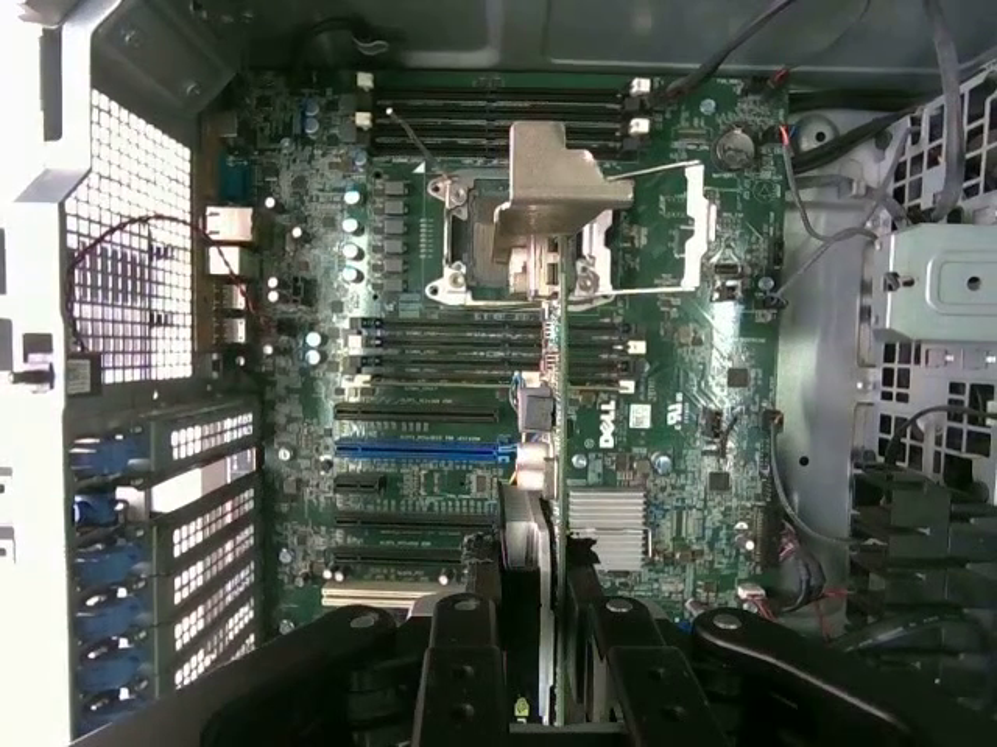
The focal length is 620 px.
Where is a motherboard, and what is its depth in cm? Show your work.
Position in the image: (447, 366)
Endpoints: (262, 351), (776, 346)
Size in the image = √((776 − 262)² + (351 − 346)²) = 514 px
Physical size ≈ 28.0 cm
Depth = focal length × physical size / size in the image = 620 × 28.0 / 514 = 33.8 cm
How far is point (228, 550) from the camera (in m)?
0.30
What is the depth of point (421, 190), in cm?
33.3
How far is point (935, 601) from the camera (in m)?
0.26
